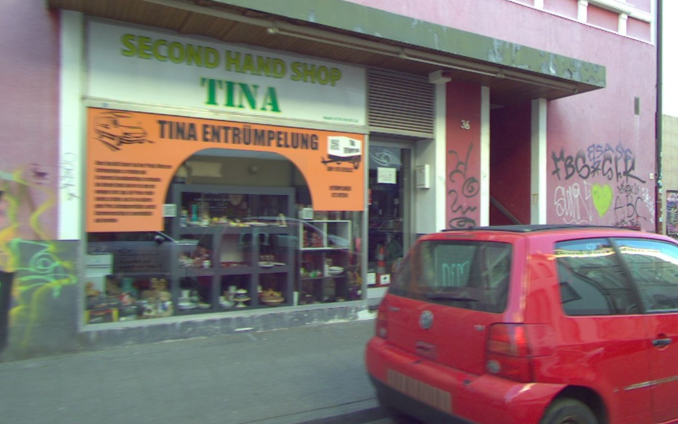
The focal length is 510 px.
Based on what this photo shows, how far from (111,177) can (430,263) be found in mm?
3494

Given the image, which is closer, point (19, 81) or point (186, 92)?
point (19, 81)

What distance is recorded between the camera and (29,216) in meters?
4.83

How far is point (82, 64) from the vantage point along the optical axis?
504 cm

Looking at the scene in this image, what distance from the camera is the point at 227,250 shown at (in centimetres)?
622

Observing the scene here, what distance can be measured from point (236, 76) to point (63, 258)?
2552mm

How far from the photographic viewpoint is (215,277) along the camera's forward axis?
681cm

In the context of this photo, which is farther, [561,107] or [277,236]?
[561,107]

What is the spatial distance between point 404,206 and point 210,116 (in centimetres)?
325

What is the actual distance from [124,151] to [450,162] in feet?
14.1

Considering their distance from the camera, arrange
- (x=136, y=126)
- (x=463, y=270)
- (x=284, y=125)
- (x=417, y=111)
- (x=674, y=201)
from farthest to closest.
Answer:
1. (x=674, y=201)
2. (x=417, y=111)
3. (x=284, y=125)
4. (x=136, y=126)
5. (x=463, y=270)

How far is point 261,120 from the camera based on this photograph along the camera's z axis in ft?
19.5

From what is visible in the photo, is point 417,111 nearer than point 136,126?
No

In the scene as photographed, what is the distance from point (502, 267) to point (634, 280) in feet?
3.35

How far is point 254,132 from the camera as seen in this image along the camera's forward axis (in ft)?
19.3

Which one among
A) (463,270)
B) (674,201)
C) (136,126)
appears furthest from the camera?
(674,201)

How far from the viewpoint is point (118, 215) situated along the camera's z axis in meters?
5.24

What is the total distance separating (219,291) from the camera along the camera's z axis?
652cm

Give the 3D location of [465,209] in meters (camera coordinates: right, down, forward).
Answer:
(1.86, -0.03, 7.38)

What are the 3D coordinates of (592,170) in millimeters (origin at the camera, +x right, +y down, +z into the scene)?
(4468, -710, 8781)

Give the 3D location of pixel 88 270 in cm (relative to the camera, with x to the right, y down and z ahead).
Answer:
(-257, 58, 532)

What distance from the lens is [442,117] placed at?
23.6ft

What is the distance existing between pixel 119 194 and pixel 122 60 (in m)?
1.33
